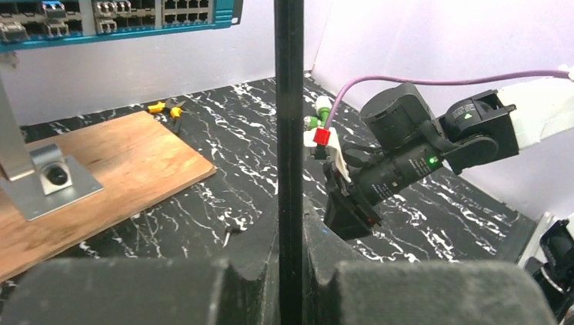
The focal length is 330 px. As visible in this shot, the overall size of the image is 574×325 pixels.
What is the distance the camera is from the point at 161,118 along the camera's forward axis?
27.42 inches

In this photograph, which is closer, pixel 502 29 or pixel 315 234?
pixel 315 234

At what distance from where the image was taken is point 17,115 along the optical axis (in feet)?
1.92

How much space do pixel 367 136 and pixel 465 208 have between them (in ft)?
0.91

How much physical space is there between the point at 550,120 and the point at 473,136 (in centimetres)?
7.7

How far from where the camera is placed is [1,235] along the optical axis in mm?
413

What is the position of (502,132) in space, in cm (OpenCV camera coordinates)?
(23.3, -3.3, 34.9)

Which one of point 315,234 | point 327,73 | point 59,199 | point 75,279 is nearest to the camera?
point 75,279

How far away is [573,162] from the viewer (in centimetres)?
66.6

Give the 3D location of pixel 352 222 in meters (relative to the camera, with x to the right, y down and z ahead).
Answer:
(0.090, 0.082, 0.449)

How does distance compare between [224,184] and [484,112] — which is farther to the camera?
[224,184]

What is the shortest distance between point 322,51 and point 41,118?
755mm

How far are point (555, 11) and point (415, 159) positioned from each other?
20.05 inches

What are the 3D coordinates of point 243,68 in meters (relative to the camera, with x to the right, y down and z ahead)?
(-0.114, -0.247, 0.884)

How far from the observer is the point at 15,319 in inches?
1.20

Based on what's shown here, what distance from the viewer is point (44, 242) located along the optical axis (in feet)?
1.37

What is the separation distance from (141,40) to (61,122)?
0.701 ft

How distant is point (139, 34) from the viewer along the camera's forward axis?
325mm

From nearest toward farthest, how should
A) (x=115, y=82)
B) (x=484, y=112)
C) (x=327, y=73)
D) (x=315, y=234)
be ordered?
(x=315, y=234) → (x=484, y=112) → (x=115, y=82) → (x=327, y=73)

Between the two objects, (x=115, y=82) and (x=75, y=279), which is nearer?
(x=75, y=279)

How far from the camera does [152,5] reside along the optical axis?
1.050 ft

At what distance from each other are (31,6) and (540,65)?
82.4 cm

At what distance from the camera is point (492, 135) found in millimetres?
354
